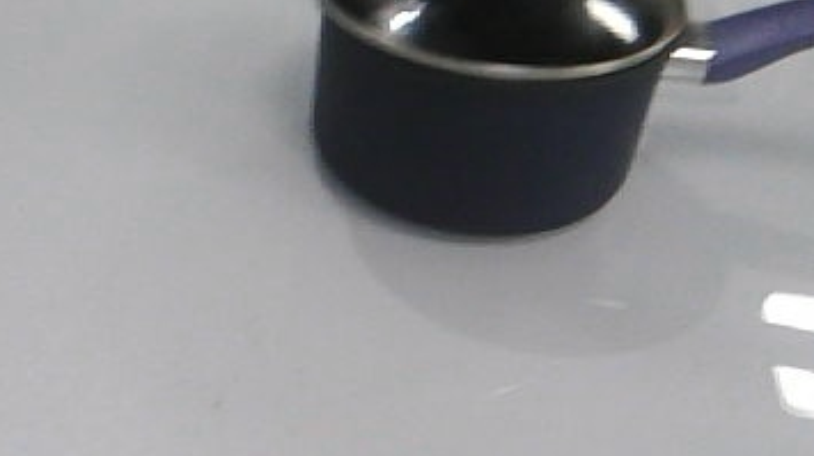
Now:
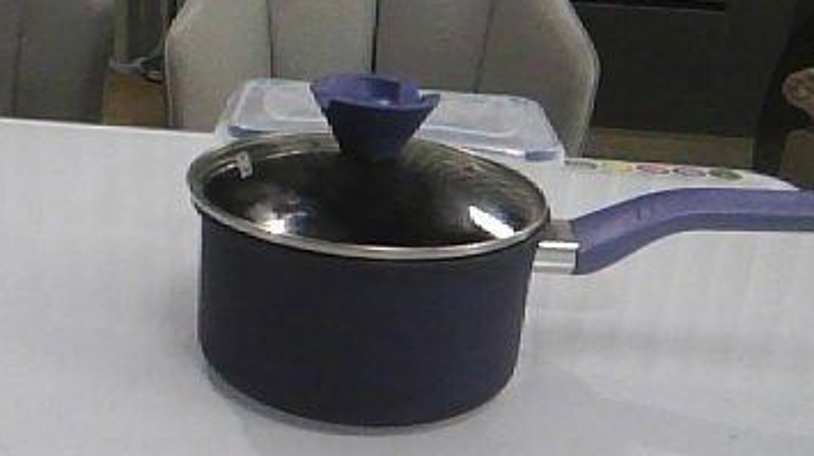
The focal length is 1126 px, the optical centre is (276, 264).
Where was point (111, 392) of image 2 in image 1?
[225, 183]
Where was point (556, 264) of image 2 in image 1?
[685, 73]
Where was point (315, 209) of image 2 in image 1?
[441, 15]
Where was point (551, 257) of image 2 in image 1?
[681, 67]
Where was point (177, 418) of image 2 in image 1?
[288, 214]
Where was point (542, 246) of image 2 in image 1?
[673, 56]
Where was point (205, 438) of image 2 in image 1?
[314, 238]
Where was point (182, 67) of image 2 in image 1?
out of view
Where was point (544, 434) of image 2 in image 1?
[649, 248]
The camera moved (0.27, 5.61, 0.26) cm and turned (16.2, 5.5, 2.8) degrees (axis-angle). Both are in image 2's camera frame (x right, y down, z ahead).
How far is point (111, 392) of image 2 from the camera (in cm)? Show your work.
Match in image 1: (225, 183)
Lens distortion: small
With the camera's turn undone = (225, 183) rotated by (-16.2, -5.5, -2.8) degrees = (117, 511)
Shift in y = 511 - 392 = 119 px
Pixels from centre = 511 - 264 = 247 px
Depth = (focal length * move down - pixels from centre * move ahead) / shift = (1126 * 5.61 - 247 * 0.26) / 119 = (6316.86 - 64.22) / 119 = 6252.64 / 119 = 52.5 cm
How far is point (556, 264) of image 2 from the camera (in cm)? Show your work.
Match in image 1: (685, 73)
Lens distortion: small
With the camera's turn undone = (685, 73) rotated by (-16.2, -5.5, -2.8) degrees = (561, 378)
Shift in y = 378 - 264 = 114 px
Pixels from centre = 378 - 264 = 114 px
Depth = (focal length * move down - pixels from centre * move ahead) / shift = (1126 * 5.61 - 114 * 0.26) / 114 = (6316.86 - 29.64) / 114 = 6287.22 / 114 = 55.2 cm
